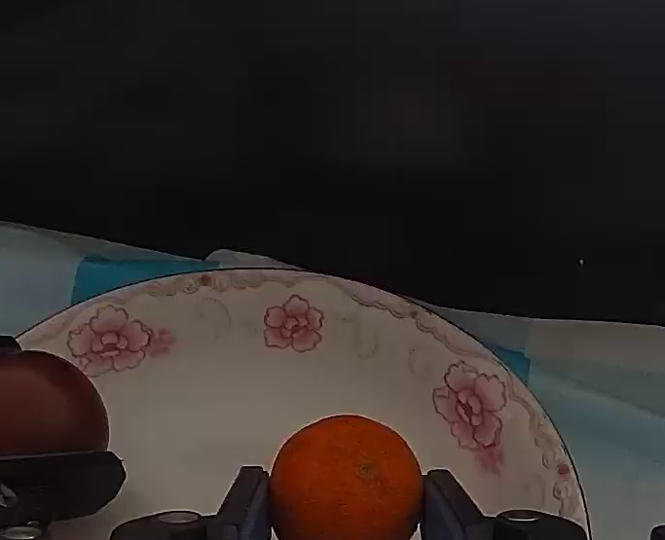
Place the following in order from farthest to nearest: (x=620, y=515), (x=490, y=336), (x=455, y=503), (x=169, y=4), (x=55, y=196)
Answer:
(x=55, y=196), (x=490, y=336), (x=169, y=4), (x=620, y=515), (x=455, y=503)

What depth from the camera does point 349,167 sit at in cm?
22.5

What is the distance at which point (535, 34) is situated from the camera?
178 mm

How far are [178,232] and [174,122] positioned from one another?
0.155 ft

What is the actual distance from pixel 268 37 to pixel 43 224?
0.460ft

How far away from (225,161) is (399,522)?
146 mm

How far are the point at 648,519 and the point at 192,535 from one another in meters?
0.136

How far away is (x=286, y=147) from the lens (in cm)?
22.7

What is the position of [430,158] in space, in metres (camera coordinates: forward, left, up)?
(0.215, -0.029, 0.034)

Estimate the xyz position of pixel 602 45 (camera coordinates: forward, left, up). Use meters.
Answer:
(0.173, -0.070, 0.059)

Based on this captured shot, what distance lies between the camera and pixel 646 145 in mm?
190

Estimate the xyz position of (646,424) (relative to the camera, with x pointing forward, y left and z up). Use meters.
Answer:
(0.195, -0.092, -0.045)

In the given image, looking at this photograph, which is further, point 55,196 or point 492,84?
point 55,196

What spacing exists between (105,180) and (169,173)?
0.030 meters

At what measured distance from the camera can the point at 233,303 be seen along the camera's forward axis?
220 millimetres

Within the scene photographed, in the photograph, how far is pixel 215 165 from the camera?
0.240 meters

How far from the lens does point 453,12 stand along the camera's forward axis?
0.180m

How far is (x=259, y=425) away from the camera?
0.672ft

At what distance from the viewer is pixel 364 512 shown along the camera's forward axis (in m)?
0.123

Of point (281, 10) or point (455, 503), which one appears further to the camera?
point (281, 10)

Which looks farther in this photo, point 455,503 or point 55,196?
point 55,196

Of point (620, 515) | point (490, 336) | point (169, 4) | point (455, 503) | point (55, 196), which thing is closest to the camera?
point (455, 503)

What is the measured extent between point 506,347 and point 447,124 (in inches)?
2.98
